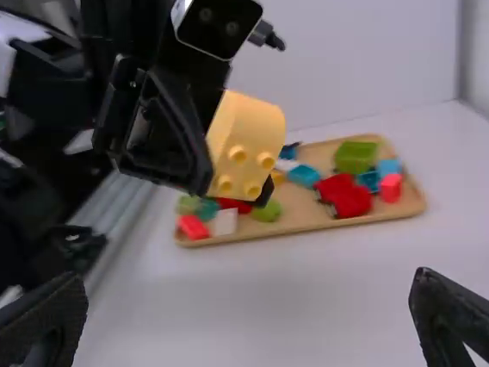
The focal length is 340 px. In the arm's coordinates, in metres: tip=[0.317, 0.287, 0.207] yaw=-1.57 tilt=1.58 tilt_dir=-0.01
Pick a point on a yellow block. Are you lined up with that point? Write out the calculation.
Yellow block: at (249, 129)
Spot straight below the gripper: below the image
Gap right in the image ≈ 0.005 m
Gap up in the image ≈ 0.077 m
Image right, in the arm's axes = (cos(yaw), sin(yaw)) = (cos(-1.57), sin(-1.57)) = (0.001, -1.000)
Image up, in the arm's axes = (-sin(yaw), cos(yaw)) = (1.000, 0.001)
Move = gap right × image right + gap up × image up = 0.005 × (0.001, -1.000) + 0.077 × (1.000, 0.001) = (0.077, -0.005) m
New position = tip + move = (0.317, 0.287) + (0.077, -0.005) = (0.394, 0.282) m
Distance to move = √(0.077² + (-0.005)²) = 0.077 m
Lined up (within 0.02 m)? 0.077 ≥ 0.02, so no
